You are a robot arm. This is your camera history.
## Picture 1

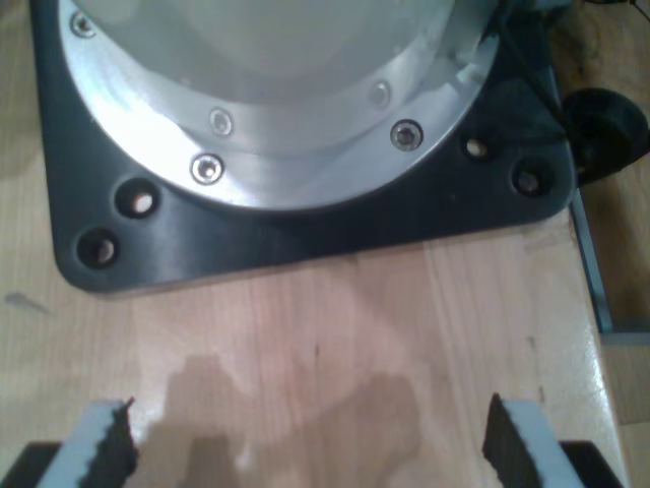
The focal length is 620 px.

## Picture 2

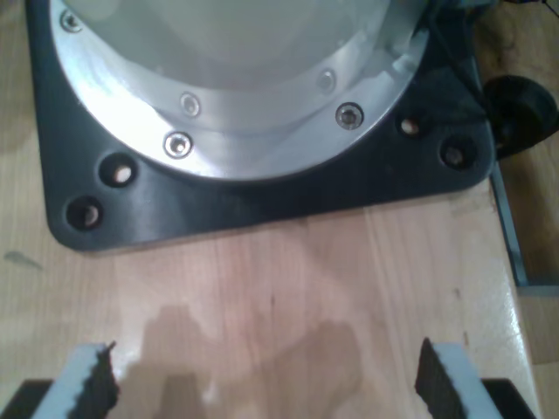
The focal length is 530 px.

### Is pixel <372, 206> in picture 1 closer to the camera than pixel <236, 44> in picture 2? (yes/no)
No.

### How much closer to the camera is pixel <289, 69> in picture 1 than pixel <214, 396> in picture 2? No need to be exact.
43 mm.

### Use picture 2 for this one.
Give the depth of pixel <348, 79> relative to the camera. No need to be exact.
161 mm.

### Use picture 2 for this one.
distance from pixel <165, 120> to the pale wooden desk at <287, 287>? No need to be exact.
66 mm.

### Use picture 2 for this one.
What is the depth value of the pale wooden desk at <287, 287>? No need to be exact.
173 mm.

